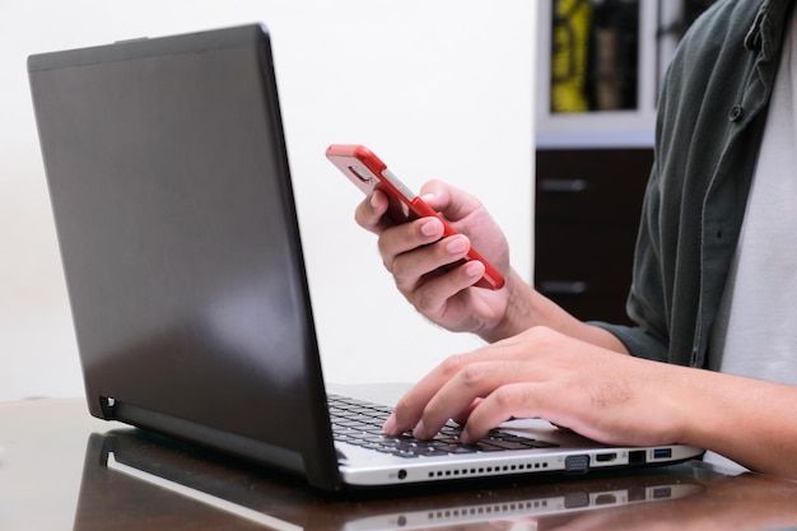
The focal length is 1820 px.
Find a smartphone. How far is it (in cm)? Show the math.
Location: (397, 198)
Endpoints: (332, 144), (503, 284)
Apparent size = √((503 − 332)² + (284 − 144)²) = 221 px
Physical size ≈ 14.4 cm
Distance = focal length × physical size / apparent size = 1820 × 14.4 / 221 = 118.6 cm
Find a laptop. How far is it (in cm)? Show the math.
Location: (222, 274)
Endpoints: (28, 60), (415, 483)
Apparent size = √((415 − 28)² + (483 − 60)²) = 573 px
Physical size ≈ 34.2 cm
Distance = focal length × physical size / apparent size = 1820 × 34.2 / 573 = 108.6 cm
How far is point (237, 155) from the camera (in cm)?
100.6
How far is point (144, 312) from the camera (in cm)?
116.1
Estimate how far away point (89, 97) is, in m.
1.154
